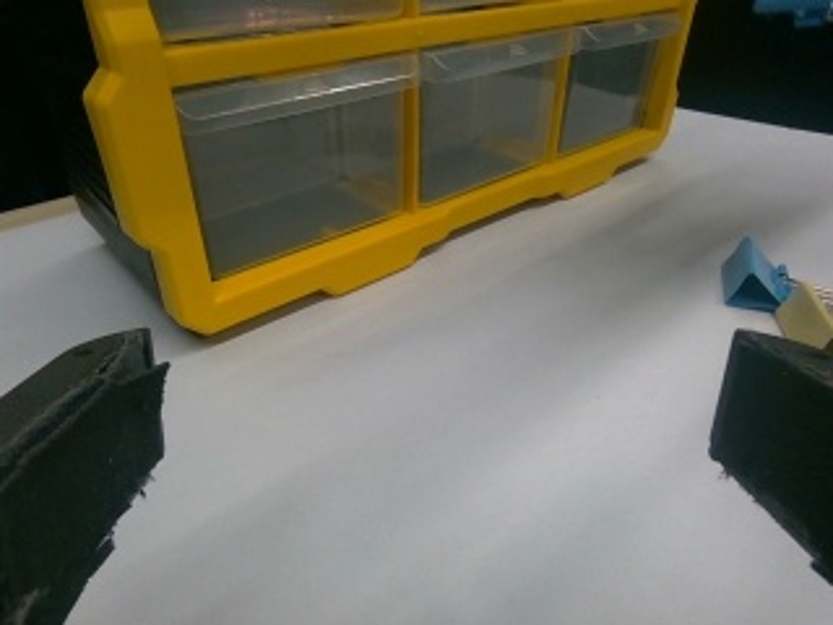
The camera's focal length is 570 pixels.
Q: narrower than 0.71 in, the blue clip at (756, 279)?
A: no
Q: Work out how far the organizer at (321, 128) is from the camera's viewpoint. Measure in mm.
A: 250 mm
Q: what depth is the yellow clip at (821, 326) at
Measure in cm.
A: 23.0 cm
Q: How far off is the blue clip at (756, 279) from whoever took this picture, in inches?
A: 10.5 in
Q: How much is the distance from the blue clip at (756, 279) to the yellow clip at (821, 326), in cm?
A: 4.3 cm
